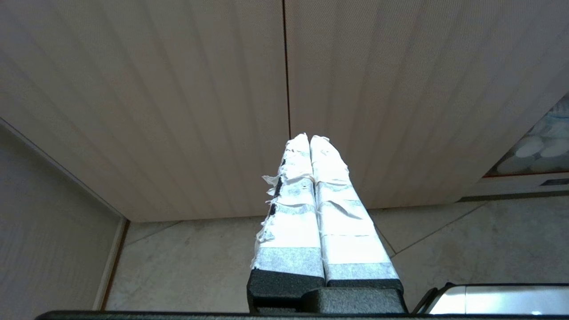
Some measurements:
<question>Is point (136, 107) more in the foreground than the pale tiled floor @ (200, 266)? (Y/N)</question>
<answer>Y</answer>
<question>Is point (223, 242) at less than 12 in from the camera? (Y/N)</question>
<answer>N</answer>
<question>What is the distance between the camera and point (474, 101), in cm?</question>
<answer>41.5 cm</answer>
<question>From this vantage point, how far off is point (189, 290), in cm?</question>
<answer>66.7 cm</answer>
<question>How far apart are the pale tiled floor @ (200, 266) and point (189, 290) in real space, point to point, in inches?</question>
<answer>2.2 in</answer>
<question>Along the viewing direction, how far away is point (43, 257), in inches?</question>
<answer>20.4 in</answer>
